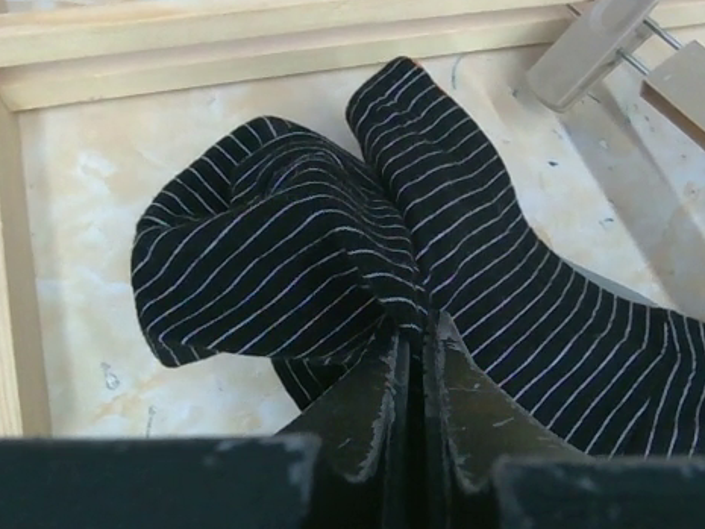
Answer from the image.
- 3D dist the spot at pixel (291, 203) to the spot at pixel (137, 34): 4.1 in
- the spot at pixel (137, 34) camera depth: 8.9 in
- the spot at pixel (452, 294) vs the spot at pixel (472, 112) nearer: the spot at pixel (452, 294)
